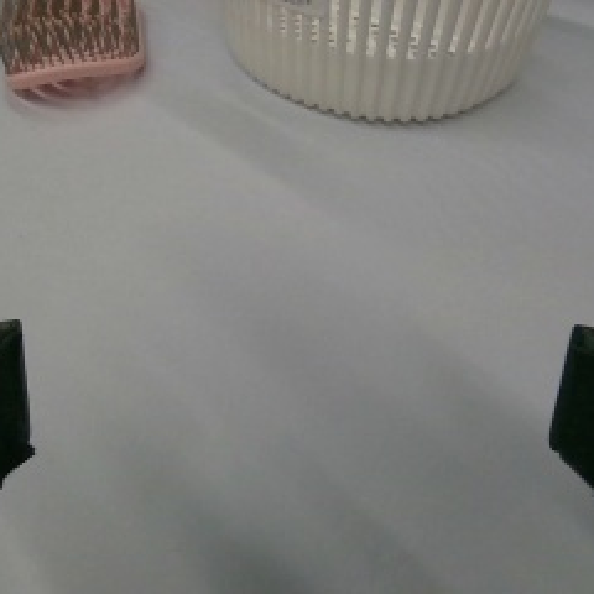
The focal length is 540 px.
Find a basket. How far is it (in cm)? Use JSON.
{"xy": [394, 60], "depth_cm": 20.9}
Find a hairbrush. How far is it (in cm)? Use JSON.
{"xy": [65, 40], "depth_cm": 27.9}
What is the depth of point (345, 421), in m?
0.150
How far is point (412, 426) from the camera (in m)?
0.147
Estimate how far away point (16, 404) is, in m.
0.085
